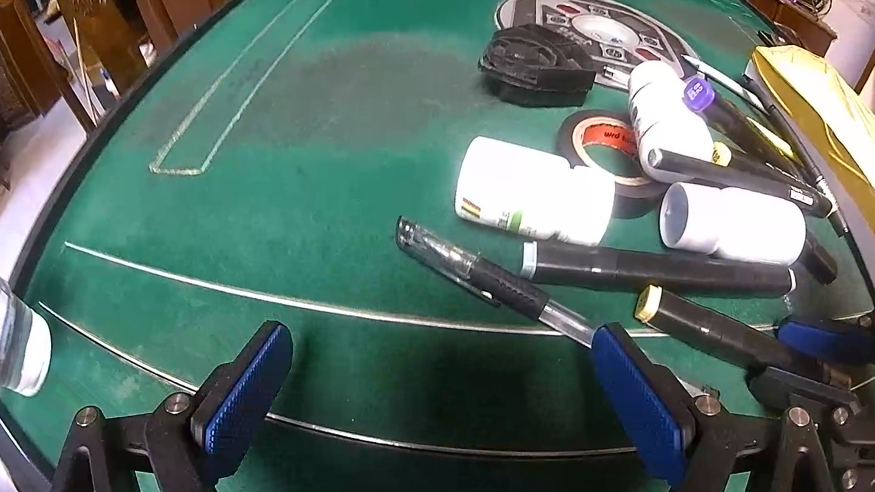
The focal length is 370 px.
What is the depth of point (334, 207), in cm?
16.0
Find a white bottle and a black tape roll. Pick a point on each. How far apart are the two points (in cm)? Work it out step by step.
White bottle: pixel (523, 190), depth ≈ 12.9 cm
Black tape roll: pixel (638, 193), depth ≈ 14.4 cm
Gap in the image plane ≈ 5.5 cm
Depth gap = 14.4 - 12.9 = 1.5 cm
Total distance = √(gap in the image plane² + depth gap²) = √(5.5² + 1.5²) = 5.7 cm
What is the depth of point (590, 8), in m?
0.300
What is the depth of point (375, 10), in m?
0.287
